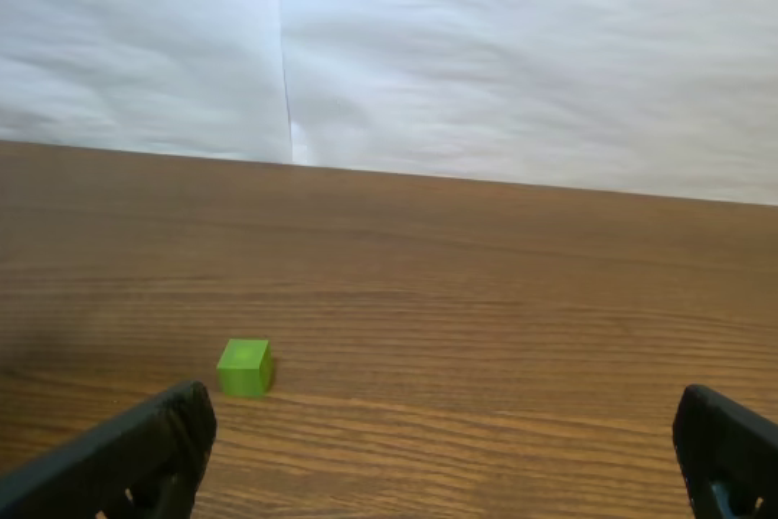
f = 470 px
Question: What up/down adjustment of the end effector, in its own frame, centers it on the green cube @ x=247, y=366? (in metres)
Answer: down: 0.125 metres

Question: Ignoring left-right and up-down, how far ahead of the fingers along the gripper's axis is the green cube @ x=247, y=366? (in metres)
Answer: 0.157 metres

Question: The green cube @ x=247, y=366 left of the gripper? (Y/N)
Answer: Y

